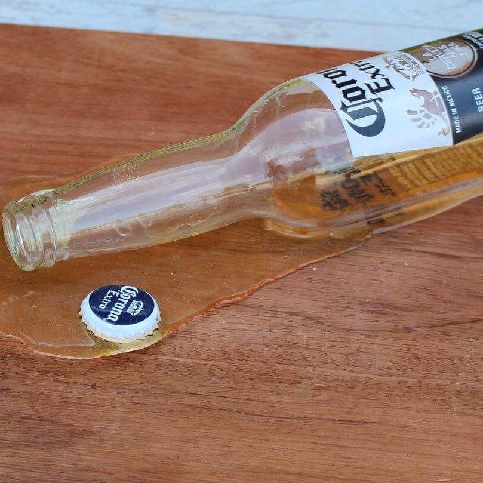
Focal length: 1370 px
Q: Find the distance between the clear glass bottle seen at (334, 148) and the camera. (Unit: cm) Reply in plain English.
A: I'd estimate 54.8 cm.
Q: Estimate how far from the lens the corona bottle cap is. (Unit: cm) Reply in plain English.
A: The camera is 52.5 cm from the corona bottle cap.
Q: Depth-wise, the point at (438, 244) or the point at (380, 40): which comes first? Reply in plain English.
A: The point at (438, 244).
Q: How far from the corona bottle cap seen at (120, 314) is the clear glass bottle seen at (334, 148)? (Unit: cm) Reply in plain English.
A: About 10.8 cm.
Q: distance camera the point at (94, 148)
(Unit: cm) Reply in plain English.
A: Approximately 60.4 cm.
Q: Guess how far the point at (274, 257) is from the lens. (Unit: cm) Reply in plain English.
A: 56.1 cm, roughly.
